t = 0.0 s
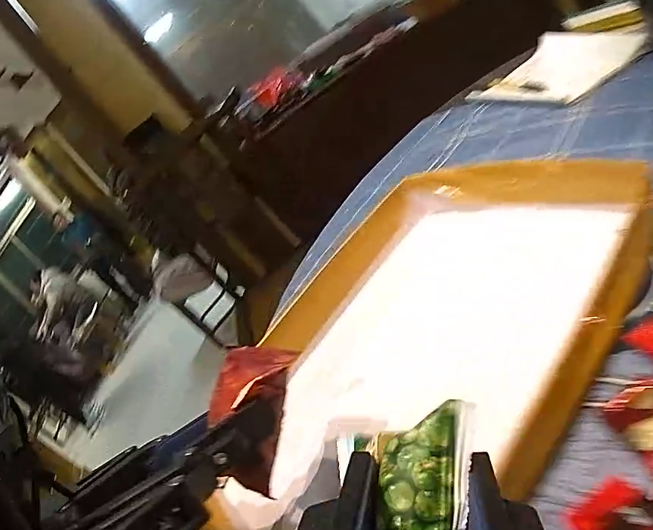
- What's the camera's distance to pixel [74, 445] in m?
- Roughly 3.41 metres.
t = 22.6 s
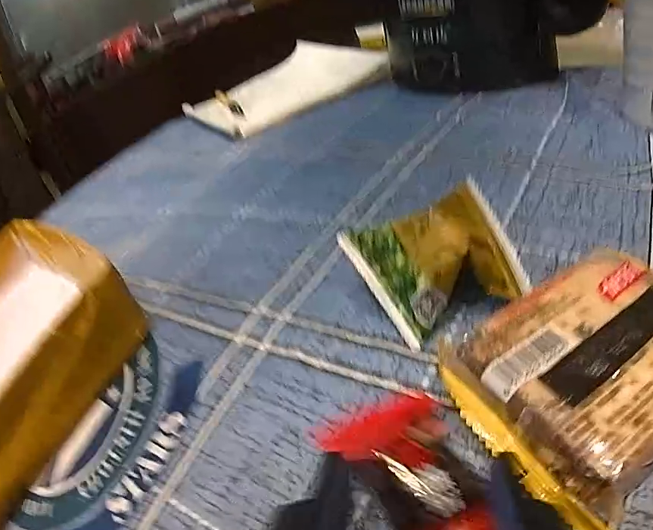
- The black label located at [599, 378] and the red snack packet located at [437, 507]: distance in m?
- 0.06 metres or so.
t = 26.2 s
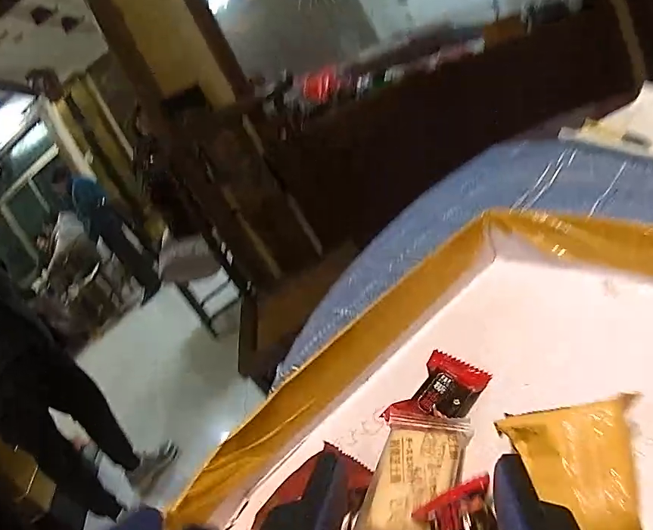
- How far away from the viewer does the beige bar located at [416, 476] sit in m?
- 0.19 metres.
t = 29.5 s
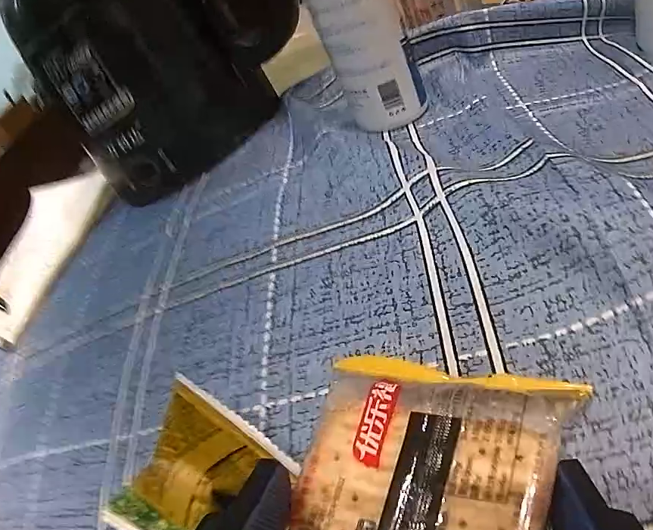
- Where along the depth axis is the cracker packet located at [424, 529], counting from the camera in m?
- It's 0.09 metres away.
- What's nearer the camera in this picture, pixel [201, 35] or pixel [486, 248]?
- Should be pixel [486, 248].
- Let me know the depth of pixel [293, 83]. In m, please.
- Roughly 0.35 metres from the viewpoint.
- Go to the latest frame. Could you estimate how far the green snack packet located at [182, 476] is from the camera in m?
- The green snack packet located at [182, 476] sits about 0.12 metres away.
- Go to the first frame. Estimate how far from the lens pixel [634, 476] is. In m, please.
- Somewhere near 0.14 metres.
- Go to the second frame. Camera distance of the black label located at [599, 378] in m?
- It's about 0.11 metres away.
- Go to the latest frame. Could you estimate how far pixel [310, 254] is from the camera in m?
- 0.21 metres.
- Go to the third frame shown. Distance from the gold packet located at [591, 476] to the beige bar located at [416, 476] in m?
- Around 0.08 metres.
